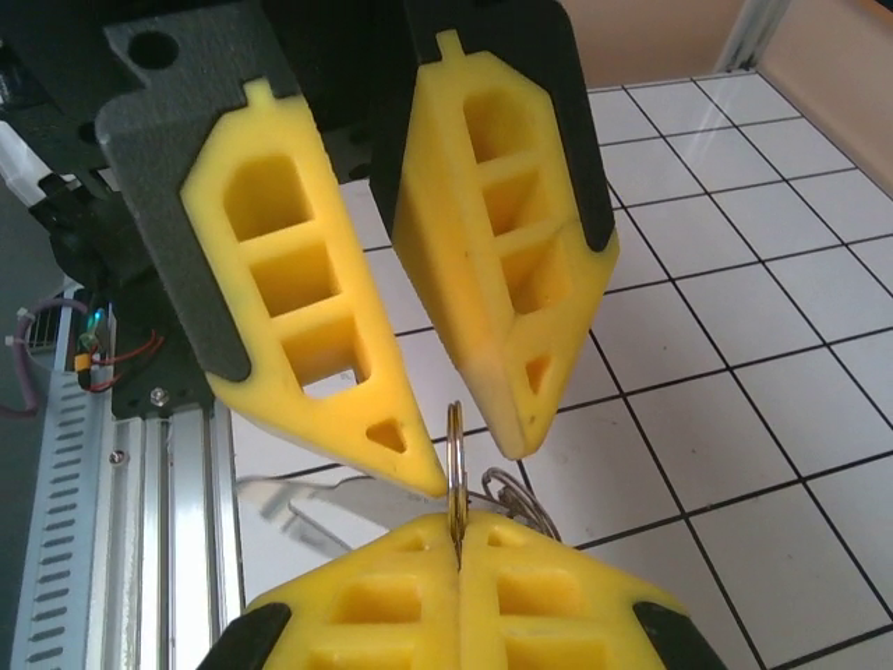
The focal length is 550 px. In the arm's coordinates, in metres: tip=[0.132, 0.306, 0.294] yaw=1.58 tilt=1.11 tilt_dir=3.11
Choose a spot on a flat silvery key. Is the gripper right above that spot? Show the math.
Flat silvery key: pixel (314, 510)
Where the gripper would land: below the picture
Offset right in the picture ≈ -0.073 m
Offset up in the picture ≈ 0.106 m
Picture right, in the arm's axes = (cos(yaw), sin(yaw)) = (cos(1.58), sin(1.58)) = (-0.009, 1.000)
Picture up, in the arm's axes = (-sin(yaw), cos(yaw)) = (-1.000, -0.009)
Move = offset right × picture right + offset up × picture up = -0.073 × (-0.009, 1.000) + 0.106 × (-1.000, -0.009) = (-0.105, -0.074) m
Goal = tip + move = (0.132, 0.306) + (-0.105, -0.074) = (0.027, 0.232) m
Distance to move = √((-0.105)² + (-0.074)²) = 0.128 m
Lined up (within 0.02 m)? 0.128 ≥ 0.02, so no
